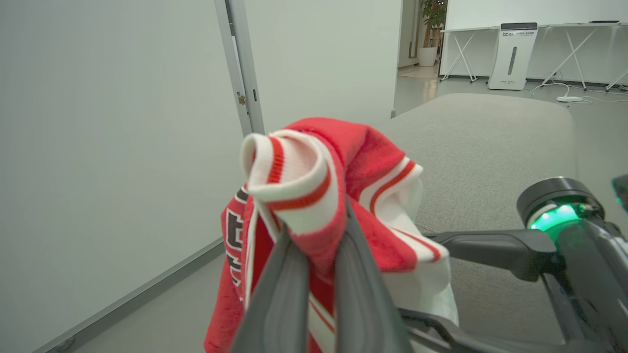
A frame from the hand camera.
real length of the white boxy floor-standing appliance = 0.72m
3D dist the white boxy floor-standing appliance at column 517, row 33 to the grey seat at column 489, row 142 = 3.03m
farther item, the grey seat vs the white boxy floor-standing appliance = the white boxy floor-standing appliance
